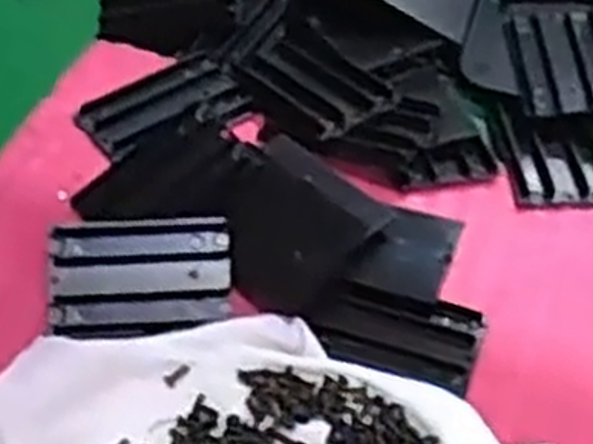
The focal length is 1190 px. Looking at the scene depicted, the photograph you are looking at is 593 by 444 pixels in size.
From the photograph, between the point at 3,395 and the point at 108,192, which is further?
the point at 108,192

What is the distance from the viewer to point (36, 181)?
0.393 metres

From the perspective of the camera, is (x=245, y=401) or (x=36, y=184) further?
(x=36, y=184)

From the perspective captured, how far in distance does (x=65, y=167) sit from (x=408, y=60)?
130mm

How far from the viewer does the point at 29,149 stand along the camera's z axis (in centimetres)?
40.1

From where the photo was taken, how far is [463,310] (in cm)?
36.4

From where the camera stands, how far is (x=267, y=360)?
0.347 metres

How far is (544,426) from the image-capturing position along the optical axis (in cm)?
34.2

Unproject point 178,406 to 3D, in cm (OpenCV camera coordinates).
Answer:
(-3.4, 5.2, 33.7)

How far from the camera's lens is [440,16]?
1.454ft

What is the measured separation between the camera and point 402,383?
0.346 meters

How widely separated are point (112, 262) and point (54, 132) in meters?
0.067

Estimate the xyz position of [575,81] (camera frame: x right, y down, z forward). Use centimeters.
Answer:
(9.9, -5.0, 42.1)

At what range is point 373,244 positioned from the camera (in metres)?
0.367

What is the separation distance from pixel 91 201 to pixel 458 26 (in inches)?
6.09

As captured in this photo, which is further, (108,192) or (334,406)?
(108,192)

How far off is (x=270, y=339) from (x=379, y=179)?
0.268 ft

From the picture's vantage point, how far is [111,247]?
1.188ft

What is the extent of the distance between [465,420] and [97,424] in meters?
0.104

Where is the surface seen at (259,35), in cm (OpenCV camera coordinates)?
(-1.4, -6.9, 44.3)

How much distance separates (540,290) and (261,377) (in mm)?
97
